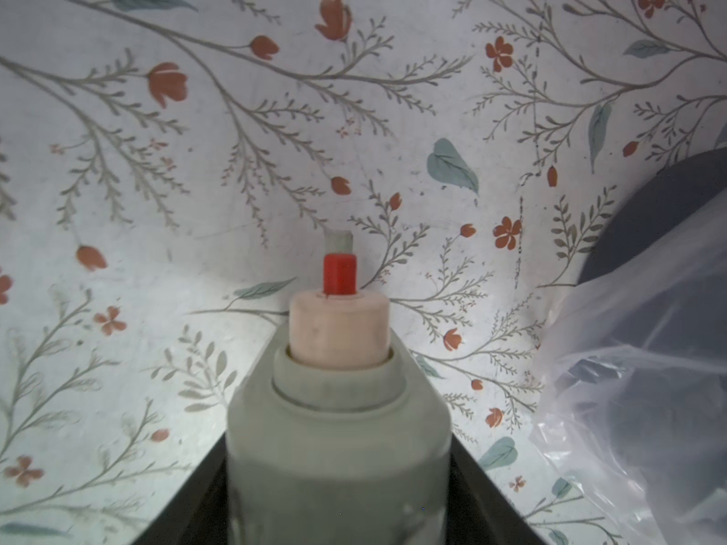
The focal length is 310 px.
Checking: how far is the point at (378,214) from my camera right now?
That's 14.6 centimetres.
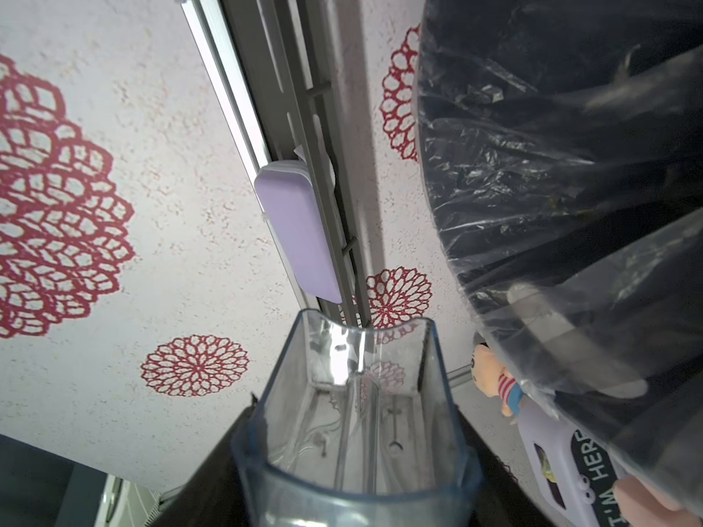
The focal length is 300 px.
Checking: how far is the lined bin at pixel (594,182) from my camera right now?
That's 17.5 centimetres.
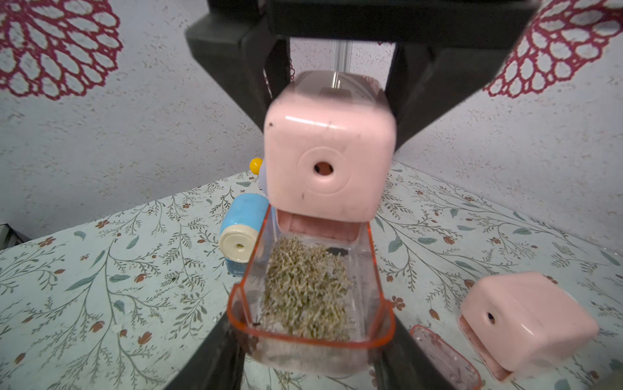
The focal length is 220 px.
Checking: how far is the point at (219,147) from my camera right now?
That's 52.3 centimetres.
